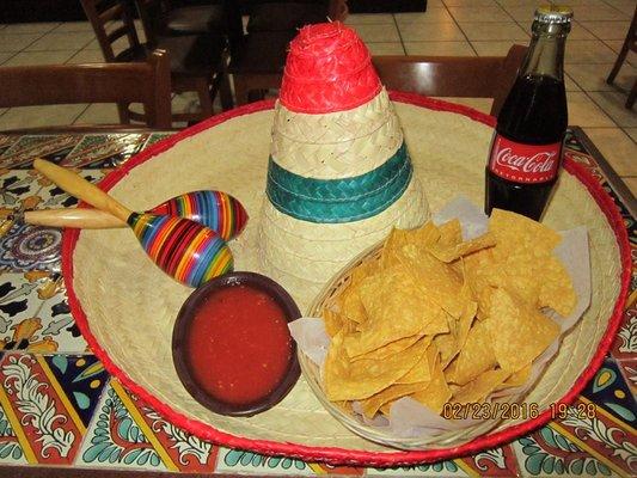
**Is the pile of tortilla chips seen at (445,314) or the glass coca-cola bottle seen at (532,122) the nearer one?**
The nearer one is the pile of tortilla chips.

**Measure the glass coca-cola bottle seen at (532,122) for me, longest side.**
around 8.4 in

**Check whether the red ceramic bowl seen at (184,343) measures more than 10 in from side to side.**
No.

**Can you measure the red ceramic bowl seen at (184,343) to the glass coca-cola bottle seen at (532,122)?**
Somewhere around 16.4 in.

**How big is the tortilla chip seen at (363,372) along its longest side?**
Roughly 3.3 in at its longest.

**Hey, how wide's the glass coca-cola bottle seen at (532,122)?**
Somewhere near 2.8 in.

